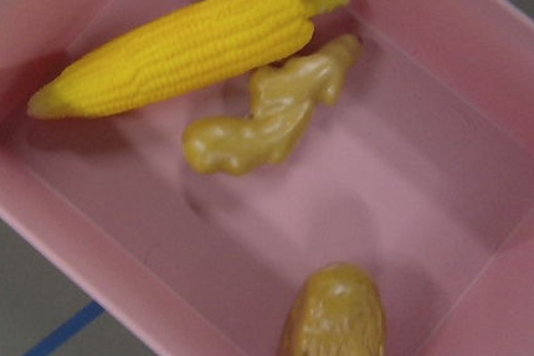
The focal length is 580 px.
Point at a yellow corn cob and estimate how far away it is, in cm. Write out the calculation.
Location: (253, 25)
Edges: (174, 11), (202, 86)
Apparent size = √((202 - 174)² + (86 - 11)²) = 80 px
Real size ≈ 4.8 cm
Distance from the camera = focal length · real size / apparent size = 580 · 4.8 / 80 = 34.8 cm
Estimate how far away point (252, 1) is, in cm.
33.9
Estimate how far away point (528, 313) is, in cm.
29.4
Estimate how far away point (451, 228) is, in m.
0.371
